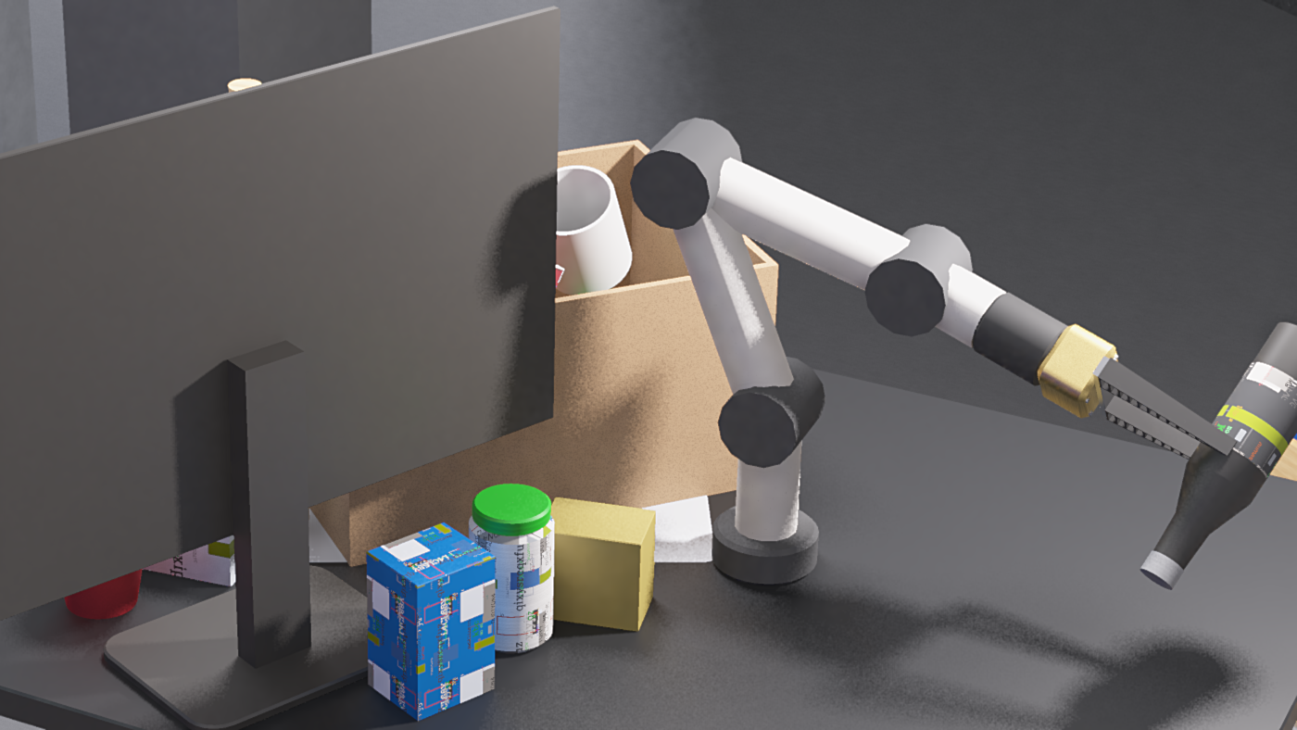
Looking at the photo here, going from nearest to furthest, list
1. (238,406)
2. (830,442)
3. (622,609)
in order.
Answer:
(238,406) < (622,609) < (830,442)

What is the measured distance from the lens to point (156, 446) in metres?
2.372

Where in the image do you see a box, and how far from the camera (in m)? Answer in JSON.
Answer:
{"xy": [602, 563], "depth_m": 2.554}

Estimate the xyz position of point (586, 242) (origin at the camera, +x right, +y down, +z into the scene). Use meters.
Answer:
(-0.055, -0.109, 2.753)

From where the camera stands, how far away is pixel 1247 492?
244.8 centimetres

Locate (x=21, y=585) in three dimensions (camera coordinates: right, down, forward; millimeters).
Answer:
(-474, 166, 2335)

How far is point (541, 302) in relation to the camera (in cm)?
259.0

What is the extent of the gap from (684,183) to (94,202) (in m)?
0.509

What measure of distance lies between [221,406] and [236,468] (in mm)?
54

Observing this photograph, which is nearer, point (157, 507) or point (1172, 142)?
point (157, 507)

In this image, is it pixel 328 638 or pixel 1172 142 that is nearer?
pixel 328 638

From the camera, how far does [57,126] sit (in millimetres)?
5269

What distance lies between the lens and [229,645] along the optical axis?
8.271 feet

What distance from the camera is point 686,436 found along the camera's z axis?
274.8 centimetres

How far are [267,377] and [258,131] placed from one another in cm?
19.5

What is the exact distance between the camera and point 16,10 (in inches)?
195.98

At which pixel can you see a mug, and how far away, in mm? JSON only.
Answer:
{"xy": [589, 232], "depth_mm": 2745}

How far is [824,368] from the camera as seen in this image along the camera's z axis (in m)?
4.540

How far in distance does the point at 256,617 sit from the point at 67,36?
5.641 ft
